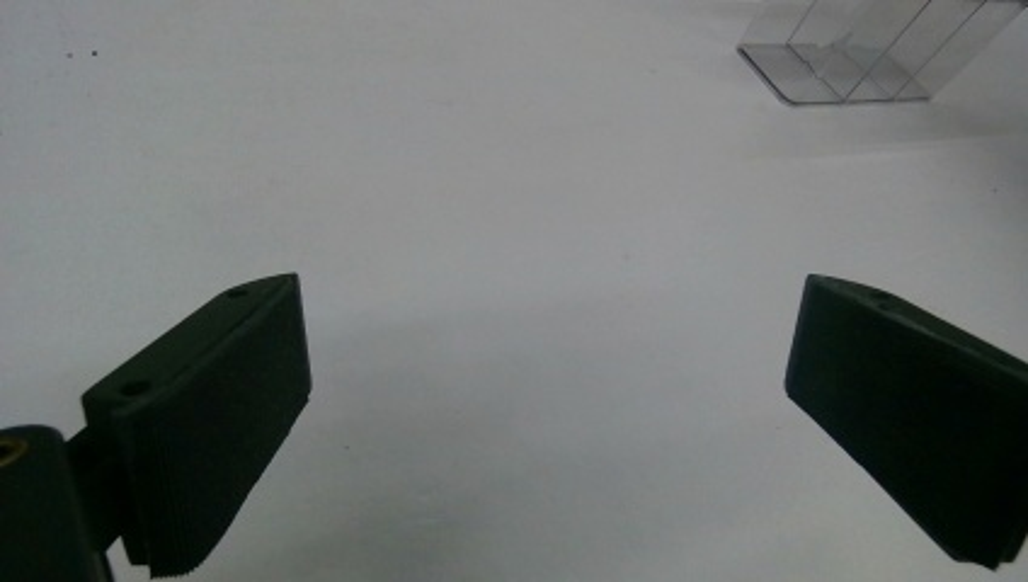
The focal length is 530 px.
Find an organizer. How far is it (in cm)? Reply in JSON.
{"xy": [849, 56], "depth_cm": 28.2}
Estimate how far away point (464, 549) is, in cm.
13.8
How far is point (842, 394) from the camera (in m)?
0.088
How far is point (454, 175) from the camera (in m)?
0.212
